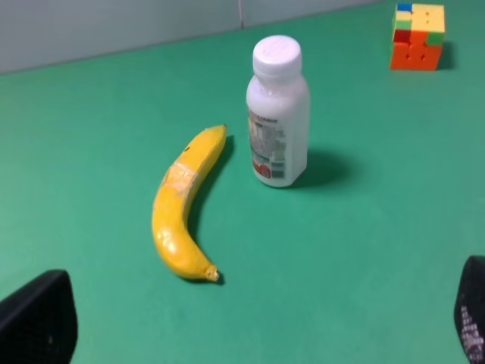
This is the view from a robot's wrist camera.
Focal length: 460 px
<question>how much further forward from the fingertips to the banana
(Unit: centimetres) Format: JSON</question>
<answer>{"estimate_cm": 31}</answer>
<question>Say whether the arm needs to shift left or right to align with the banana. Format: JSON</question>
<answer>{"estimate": "left"}</answer>
